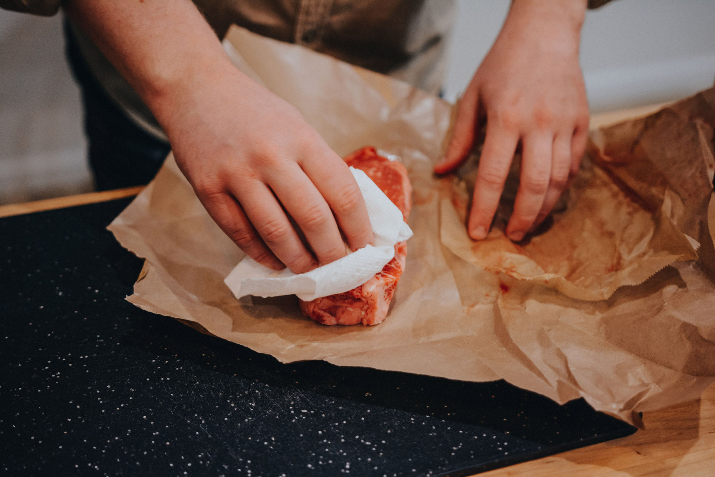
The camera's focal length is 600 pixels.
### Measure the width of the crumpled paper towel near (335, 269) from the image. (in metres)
0.100

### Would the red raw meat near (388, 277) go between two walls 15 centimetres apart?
Yes.

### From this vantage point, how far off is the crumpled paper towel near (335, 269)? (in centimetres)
46.9

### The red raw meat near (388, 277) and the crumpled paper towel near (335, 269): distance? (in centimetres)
5.8

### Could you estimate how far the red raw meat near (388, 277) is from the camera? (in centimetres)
50.6

